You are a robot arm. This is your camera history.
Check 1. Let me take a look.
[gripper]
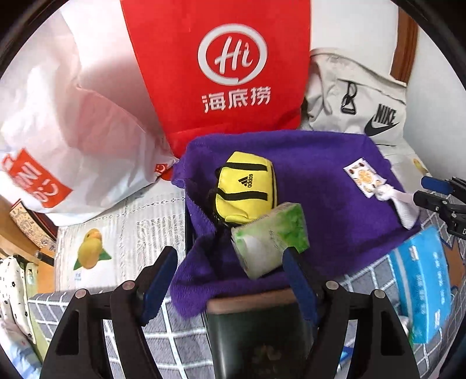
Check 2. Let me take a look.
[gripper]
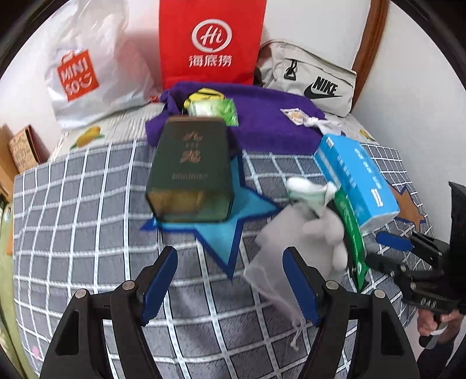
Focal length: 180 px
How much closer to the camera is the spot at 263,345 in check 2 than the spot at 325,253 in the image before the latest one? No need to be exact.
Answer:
61 millimeters
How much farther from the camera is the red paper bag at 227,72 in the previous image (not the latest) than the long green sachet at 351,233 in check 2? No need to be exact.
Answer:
37 millimeters
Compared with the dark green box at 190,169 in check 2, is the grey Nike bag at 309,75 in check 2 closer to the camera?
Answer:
No
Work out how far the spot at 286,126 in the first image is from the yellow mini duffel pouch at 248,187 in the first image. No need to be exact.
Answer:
Roughly 149 millimeters
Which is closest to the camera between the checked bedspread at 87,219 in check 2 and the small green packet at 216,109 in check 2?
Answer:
The checked bedspread
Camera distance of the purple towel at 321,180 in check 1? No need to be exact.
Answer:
Roughly 243 millimeters
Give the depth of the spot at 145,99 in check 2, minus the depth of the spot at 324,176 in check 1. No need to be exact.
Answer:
82 millimeters
